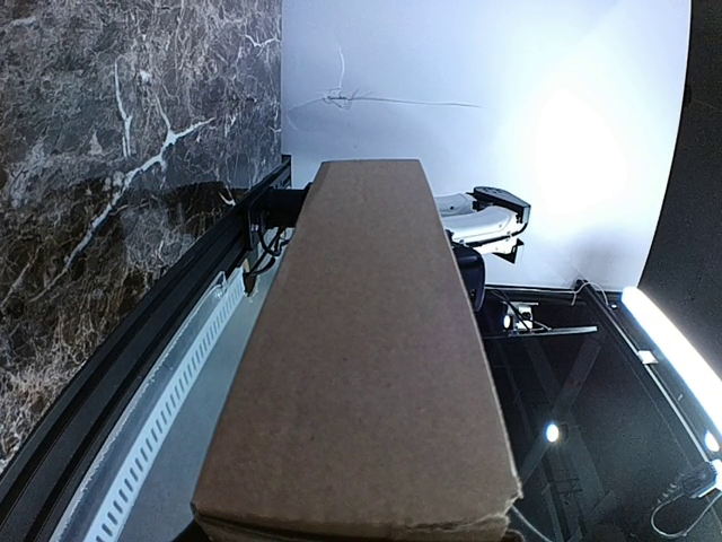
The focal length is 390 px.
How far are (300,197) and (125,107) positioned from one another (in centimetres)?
37.0

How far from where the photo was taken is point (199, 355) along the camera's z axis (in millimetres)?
387

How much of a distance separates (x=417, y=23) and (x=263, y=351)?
0.77 metres

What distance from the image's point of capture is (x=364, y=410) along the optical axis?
0.223ft

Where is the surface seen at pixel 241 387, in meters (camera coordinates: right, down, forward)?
(-0.022, 0.023, 0.072)

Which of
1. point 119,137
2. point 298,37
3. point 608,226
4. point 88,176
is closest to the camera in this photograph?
point 88,176

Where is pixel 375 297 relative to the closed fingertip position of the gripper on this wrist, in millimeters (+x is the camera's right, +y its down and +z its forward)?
(3, -48, 4)

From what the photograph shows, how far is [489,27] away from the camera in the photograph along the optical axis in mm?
632

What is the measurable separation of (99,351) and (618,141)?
984mm

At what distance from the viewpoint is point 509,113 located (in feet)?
2.33

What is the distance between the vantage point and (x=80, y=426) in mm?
193

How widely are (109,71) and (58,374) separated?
19.5 cm

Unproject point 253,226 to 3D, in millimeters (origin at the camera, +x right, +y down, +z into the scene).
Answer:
(-139, -66, 535)

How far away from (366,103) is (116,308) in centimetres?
63.9

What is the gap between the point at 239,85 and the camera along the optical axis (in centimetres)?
44.6

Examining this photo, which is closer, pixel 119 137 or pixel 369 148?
pixel 119 137

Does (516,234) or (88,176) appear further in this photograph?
(516,234)

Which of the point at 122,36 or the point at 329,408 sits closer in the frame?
the point at 329,408

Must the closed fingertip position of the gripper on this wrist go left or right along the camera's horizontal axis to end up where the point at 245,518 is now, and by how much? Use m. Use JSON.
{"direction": "left", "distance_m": 0.019}

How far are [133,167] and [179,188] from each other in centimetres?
7.9

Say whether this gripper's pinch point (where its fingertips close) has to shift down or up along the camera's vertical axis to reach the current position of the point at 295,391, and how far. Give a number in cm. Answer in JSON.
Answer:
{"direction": "up", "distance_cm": 3.1}

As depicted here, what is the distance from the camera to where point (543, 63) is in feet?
2.14

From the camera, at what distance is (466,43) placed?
65.3cm

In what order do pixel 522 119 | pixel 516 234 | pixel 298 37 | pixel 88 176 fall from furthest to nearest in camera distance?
1. pixel 522 119
2. pixel 298 37
3. pixel 516 234
4. pixel 88 176

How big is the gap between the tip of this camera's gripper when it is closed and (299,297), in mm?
50

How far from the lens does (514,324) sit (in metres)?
0.92

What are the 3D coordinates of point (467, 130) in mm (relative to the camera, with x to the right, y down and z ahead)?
(238, -292, 736)
